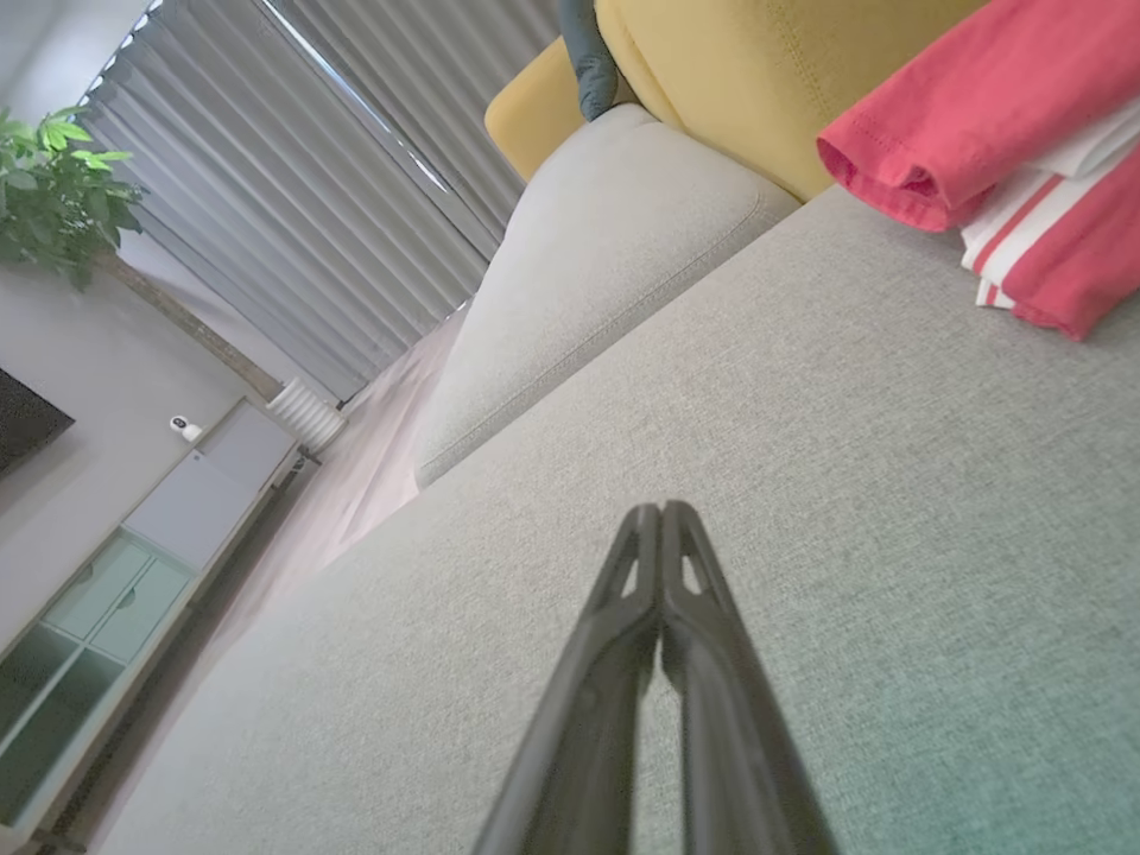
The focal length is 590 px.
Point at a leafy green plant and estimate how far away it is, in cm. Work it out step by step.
Position in the image: (38, 196)
Opposite edges: (37, 124), (45, 271)
Span in the image = sqrt((45 - 37)**2 + (271 - 124)**2) = 147 px
Actual span ~ 65.4 cm
Distance = focal length * actual span / span in the image = 590 * 65.4 / 147 = 262.5 cm
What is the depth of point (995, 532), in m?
0.155
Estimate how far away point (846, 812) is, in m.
0.138
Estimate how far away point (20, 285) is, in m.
2.525
